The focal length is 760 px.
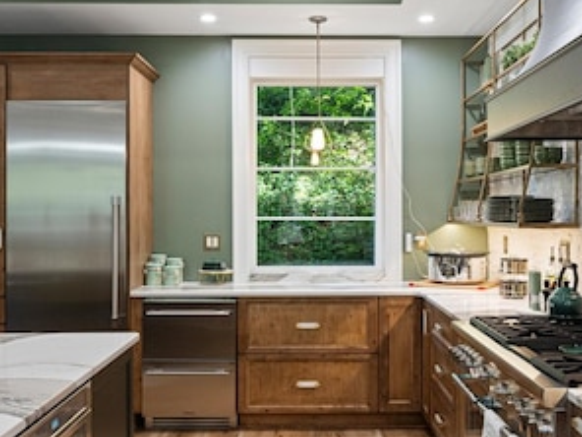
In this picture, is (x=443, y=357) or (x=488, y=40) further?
(x=488, y=40)

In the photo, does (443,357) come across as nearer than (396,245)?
Yes

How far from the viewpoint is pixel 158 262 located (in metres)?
5.20

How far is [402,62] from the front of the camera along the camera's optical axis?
5.39 meters

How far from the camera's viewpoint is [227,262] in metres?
5.43

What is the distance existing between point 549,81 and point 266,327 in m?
2.75

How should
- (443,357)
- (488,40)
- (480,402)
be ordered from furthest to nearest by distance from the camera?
(488,40), (443,357), (480,402)

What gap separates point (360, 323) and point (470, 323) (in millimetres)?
1508

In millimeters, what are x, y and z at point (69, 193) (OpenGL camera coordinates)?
(-1350, 146, -4853)

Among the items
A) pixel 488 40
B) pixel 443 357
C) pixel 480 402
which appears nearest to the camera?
pixel 480 402

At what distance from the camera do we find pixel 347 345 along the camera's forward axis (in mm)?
4765

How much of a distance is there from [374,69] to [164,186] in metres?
1.70

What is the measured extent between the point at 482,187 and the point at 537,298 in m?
1.07

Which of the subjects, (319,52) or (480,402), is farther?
(319,52)

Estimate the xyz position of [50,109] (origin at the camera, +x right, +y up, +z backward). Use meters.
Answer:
(-1.47, 0.67, -4.87)

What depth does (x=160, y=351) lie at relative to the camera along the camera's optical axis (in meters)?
4.85

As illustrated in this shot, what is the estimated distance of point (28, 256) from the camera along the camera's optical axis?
16.0 ft

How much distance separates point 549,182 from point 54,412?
292 centimetres

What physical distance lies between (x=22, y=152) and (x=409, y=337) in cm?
266

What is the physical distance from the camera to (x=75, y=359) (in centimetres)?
250

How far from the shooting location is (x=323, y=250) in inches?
218

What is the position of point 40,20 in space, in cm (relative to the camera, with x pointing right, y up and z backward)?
(-160, 127, -514)

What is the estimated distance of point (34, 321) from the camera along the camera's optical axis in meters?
4.86
